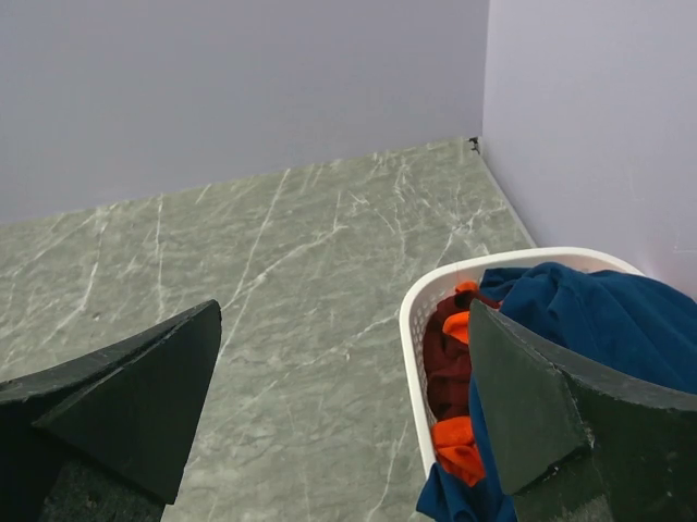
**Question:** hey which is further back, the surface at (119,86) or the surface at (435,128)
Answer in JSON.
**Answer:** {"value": "surface at (435,128)"}

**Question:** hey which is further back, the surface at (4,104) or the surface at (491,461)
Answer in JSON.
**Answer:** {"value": "surface at (4,104)"}

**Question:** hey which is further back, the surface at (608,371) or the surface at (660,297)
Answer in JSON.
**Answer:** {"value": "surface at (660,297)"}

